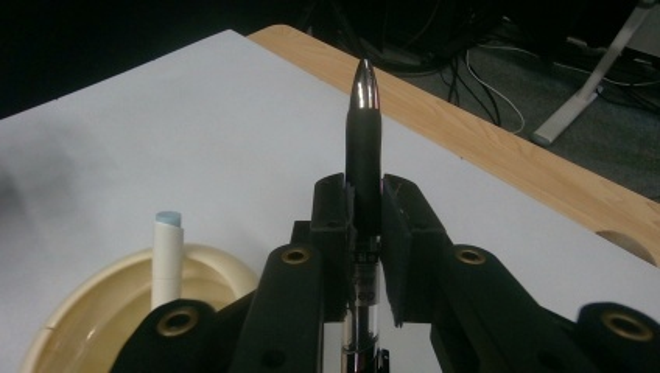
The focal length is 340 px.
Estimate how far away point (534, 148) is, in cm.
37.2
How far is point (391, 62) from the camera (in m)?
1.54
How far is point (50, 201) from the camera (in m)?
0.30
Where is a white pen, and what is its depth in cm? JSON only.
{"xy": [168, 232], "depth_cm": 14.2}
